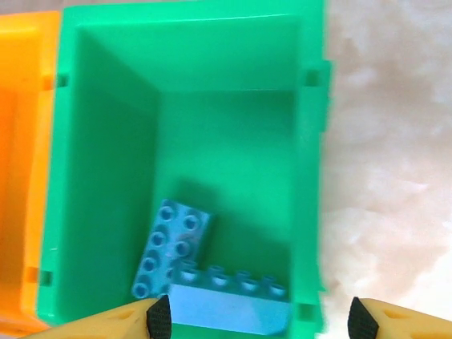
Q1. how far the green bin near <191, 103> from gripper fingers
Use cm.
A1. 15.7 cm

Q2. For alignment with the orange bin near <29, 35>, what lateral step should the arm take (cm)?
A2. left 11.2 cm

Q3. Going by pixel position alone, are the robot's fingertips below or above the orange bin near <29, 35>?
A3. below

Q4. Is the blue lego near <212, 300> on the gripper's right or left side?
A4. left

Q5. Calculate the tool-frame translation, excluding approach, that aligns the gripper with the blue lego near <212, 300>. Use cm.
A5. left 2.2 cm, down 4.0 cm

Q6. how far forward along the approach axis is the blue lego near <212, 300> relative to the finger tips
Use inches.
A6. 1.9 in

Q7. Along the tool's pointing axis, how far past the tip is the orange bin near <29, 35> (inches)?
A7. 4.1 in

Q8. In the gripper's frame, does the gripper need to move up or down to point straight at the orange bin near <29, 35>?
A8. up

